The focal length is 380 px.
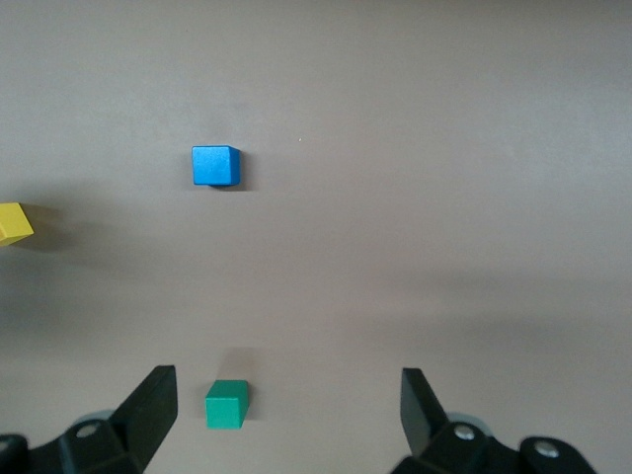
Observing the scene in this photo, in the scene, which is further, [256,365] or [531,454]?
[256,365]

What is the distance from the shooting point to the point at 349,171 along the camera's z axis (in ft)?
1.74

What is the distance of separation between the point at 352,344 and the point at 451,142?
321mm

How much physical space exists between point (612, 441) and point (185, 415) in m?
0.66

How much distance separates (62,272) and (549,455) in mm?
646

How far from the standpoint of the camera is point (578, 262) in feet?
1.77

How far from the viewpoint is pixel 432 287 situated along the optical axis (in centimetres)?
55.2

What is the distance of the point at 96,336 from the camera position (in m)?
0.58

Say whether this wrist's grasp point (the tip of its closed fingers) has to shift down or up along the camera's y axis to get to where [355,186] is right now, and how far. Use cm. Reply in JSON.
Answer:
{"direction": "up", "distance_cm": 13.3}

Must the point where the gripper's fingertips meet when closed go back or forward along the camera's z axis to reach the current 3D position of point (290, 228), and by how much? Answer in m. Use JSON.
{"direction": "forward", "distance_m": 0.382}

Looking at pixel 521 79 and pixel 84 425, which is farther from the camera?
pixel 521 79

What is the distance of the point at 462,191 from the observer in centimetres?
53.0

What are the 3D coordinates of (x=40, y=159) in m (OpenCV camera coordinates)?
(-0.398, -0.113, 0.542)

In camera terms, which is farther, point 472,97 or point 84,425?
point 472,97

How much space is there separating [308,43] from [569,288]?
502 millimetres

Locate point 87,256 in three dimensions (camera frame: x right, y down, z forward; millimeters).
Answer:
(-342, 26, 562)

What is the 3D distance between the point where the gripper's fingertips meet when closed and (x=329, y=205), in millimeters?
391

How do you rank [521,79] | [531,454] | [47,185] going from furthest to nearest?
[47,185]
[521,79]
[531,454]

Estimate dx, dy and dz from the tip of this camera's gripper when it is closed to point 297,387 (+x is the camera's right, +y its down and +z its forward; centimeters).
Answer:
(-2.1, 16.8, 41.9)

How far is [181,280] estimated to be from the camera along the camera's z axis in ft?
1.85

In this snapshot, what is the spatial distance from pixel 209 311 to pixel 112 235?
0.18 m

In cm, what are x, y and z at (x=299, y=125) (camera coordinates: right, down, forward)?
(-2.6, -15.5, 52.4)

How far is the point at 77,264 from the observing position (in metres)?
0.56

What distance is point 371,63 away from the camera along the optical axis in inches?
20.03

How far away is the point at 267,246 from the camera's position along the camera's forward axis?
0.55m

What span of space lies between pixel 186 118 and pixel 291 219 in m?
0.20

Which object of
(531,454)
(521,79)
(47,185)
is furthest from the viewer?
(47,185)
